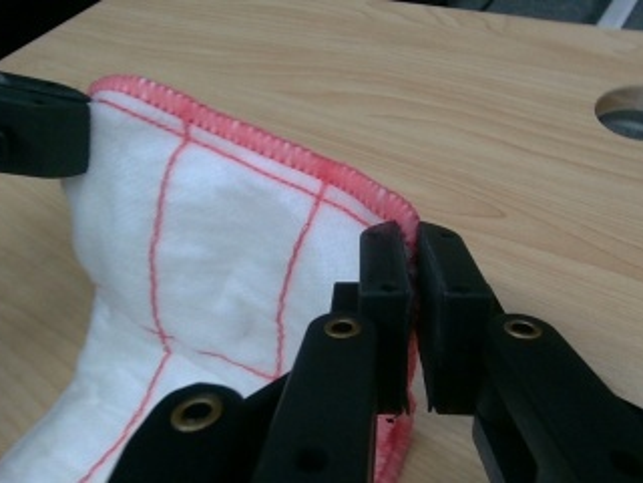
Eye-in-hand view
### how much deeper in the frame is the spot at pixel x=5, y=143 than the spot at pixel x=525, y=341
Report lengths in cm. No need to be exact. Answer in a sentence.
I'd say 6 cm.

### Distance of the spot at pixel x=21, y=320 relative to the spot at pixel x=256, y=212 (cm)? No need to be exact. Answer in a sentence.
That's roughly 20 cm.

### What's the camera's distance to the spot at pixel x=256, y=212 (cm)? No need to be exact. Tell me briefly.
12 cm from the camera.

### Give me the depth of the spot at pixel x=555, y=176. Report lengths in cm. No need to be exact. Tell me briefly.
Approximately 22 cm.

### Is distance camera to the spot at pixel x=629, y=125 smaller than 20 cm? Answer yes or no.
No.

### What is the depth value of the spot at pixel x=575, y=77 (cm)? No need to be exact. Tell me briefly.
26 cm or so.

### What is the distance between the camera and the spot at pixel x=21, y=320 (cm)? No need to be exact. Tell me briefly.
Roughly 24 cm from the viewpoint.

